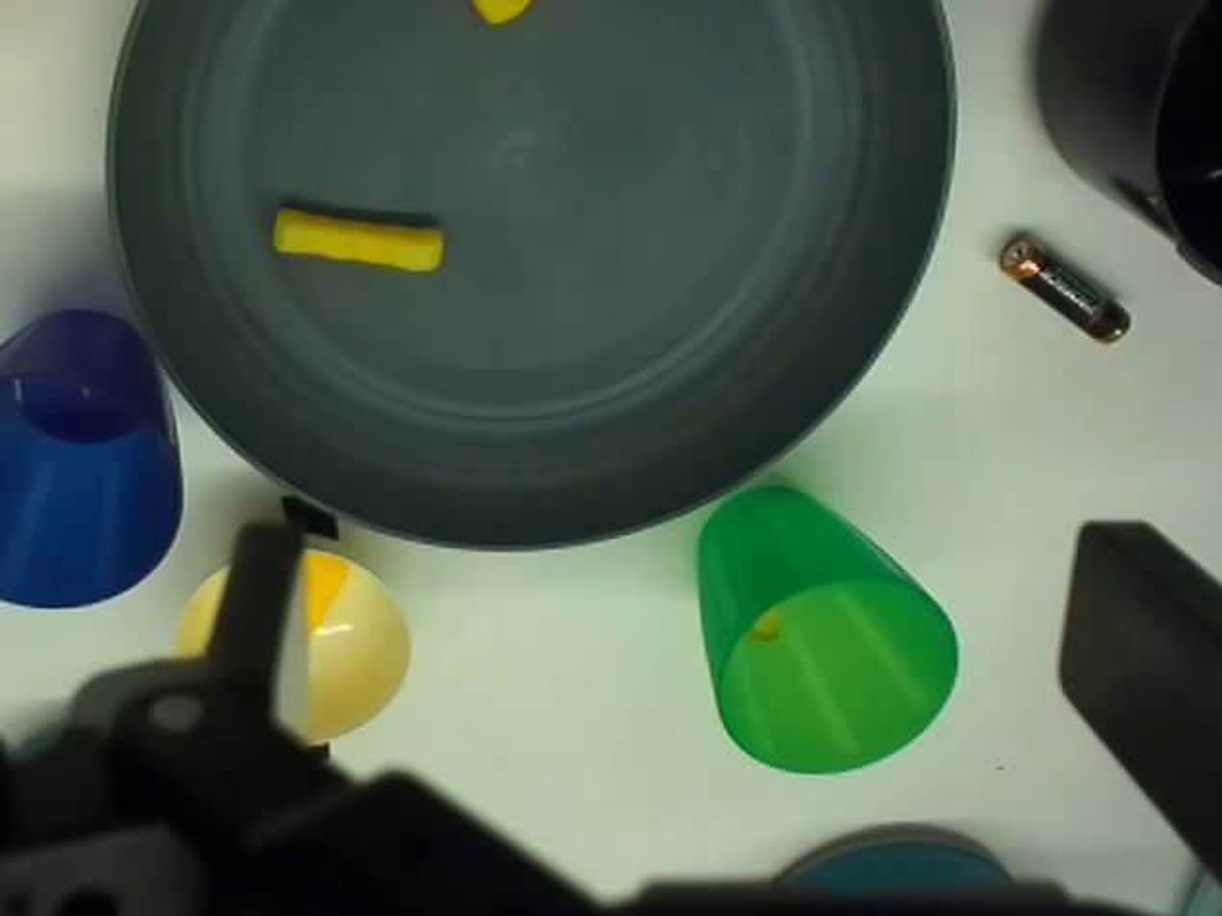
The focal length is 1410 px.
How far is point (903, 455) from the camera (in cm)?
50.8
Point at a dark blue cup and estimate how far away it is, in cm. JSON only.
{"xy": [47, 493], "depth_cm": 41.7}
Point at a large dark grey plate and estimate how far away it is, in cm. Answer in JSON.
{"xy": [630, 270], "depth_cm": 46.7}
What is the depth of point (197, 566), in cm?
51.3
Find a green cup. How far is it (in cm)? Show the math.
Location: (824, 653)
Edges: (699, 536), (907, 744)
Span in the image = √((907 - 699)² + (744 - 536)²) = 294 px
Real span ≈ 9.6 cm
Distance from the camera = focal length × real span / span in the image = 1410 × 9.6 / 294 = 46.0 cm
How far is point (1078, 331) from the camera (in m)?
0.49
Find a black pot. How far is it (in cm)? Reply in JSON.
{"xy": [1113, 56], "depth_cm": 39.6}
